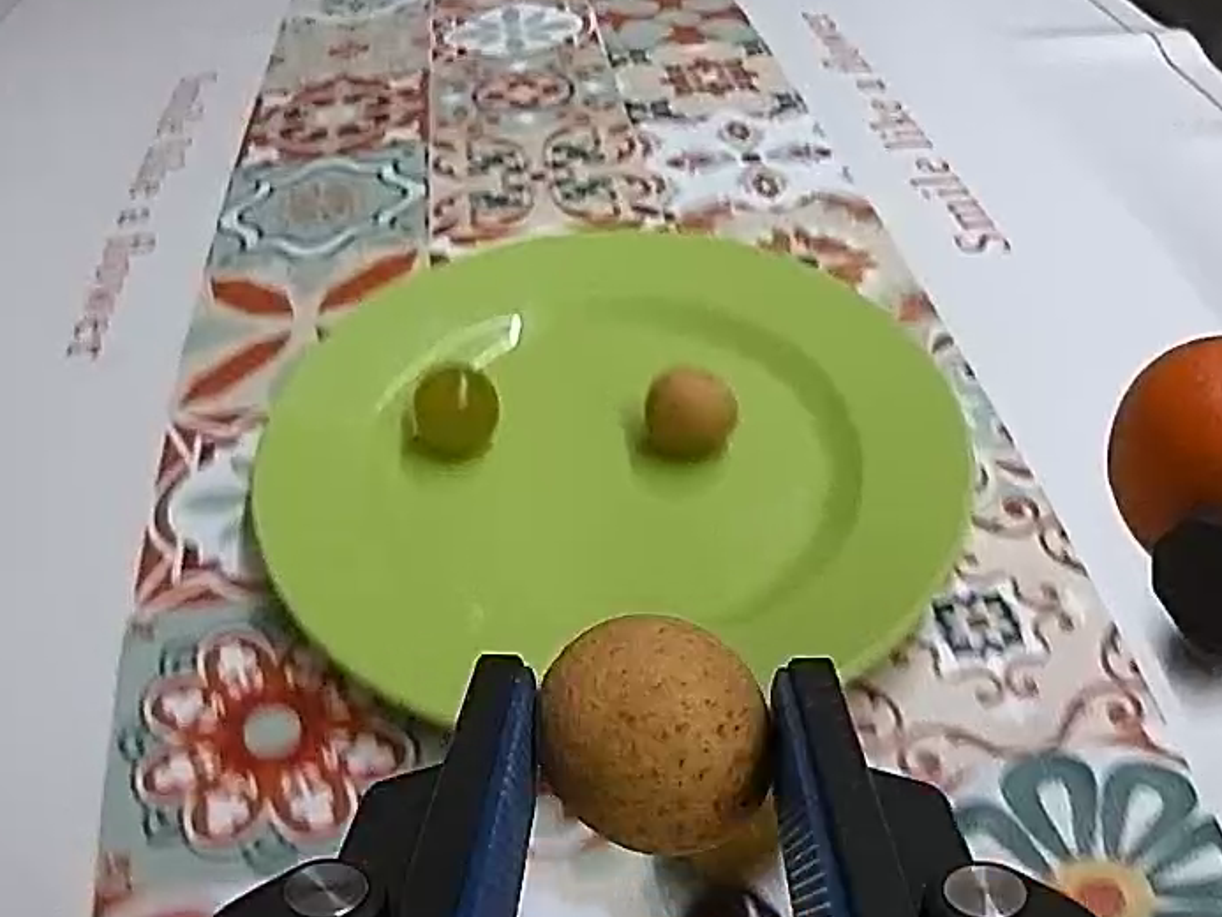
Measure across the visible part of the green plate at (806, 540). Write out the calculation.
Real size ≈ 21.8 cm
Opposite edges: (253, 509), (964, 421)
Size in the image = √((964 - 253)² + (509 - 421)²) = 716 px
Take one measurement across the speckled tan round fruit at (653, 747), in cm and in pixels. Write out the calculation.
Real size ≈ 2.5 cm
Opposite edges: (653, 616), (653, 852)
Size in the image = 852 - 616 = 236 px
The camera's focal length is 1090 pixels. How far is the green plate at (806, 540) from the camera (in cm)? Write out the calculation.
Distance from the camera = focal length · real size / size in the image = 1090 · 21.8 / 716 = 33.2 cm
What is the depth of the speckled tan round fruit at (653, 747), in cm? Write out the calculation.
Distance from the camera = focal length · real size / size in the image = 1090 · 2.5 / 236 = 11.5 cm
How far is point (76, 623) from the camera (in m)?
0.296
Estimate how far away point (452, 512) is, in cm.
32.5
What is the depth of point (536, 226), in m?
0.451
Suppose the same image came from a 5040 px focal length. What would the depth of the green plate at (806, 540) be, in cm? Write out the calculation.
Distance from the camera = focal length · real size / size in the image = 5040 · 21.8 / 716 = 153.5 cm
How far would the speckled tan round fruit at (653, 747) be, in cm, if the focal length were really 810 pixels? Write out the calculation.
Distance from the camera = focal length · real size / size in the image = 810 · 2.5 / 236 = 8.6 cm
